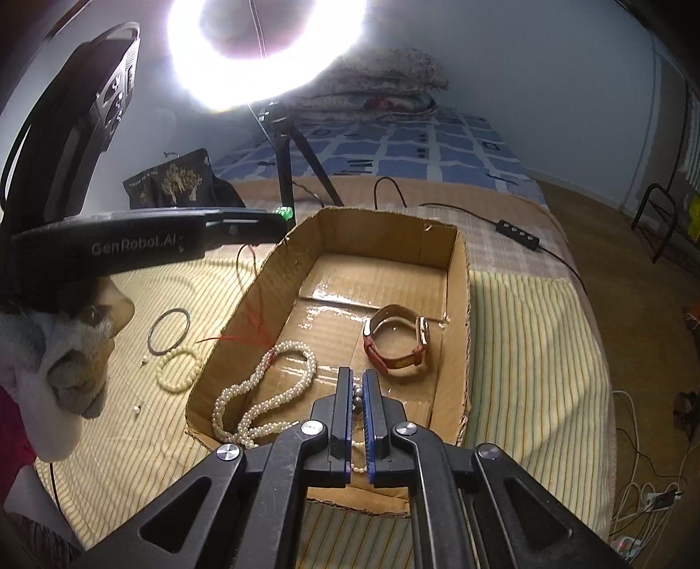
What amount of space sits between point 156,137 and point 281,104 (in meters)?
0.583

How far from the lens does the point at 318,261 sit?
1.050 feet

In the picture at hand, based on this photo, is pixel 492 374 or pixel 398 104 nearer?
pixel 492 374

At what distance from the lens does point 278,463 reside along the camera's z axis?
2.39 inches

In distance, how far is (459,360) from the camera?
17.7 centimetres

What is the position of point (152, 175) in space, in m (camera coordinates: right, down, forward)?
(-0.350, -0.226, 0.333)

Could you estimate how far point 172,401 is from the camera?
220mm

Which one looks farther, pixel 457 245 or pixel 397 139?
pixel 397 139

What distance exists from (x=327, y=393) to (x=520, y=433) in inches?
6.73

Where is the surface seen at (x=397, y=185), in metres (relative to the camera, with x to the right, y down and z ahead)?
(0.084, -0.218, 0.456)

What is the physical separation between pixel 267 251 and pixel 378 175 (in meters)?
0.309

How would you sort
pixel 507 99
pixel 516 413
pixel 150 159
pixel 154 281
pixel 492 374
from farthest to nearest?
1. pixel 507 99
2. pixel 150 159
3. pixel 154 281
4. pixel 492 374
5. pixel 516 413

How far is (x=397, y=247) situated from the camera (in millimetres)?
300

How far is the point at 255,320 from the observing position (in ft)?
0.749

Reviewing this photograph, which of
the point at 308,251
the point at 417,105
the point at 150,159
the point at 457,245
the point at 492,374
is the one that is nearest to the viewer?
the point at 492,374

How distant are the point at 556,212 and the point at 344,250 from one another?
130.7cm

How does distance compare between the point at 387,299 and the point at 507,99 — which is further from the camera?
the point at 507,99

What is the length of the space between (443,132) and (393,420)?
3.245ft

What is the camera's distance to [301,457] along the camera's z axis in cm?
6.6

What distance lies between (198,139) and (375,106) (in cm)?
66.1

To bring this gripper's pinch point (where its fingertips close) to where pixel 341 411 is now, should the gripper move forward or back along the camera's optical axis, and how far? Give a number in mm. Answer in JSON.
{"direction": "back", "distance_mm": 41}

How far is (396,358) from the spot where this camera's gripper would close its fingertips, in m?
0.088

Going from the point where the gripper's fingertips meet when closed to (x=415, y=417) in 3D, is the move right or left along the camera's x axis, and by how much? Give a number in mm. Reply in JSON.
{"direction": "right", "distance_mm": 49}

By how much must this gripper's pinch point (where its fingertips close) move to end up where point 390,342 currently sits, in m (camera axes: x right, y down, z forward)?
(0.034, -0.002, 0.115)

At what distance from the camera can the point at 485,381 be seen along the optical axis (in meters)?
0.210

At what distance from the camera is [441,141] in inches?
27.46

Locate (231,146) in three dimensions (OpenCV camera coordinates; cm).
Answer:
(-47.2, -61.6, 84.3)
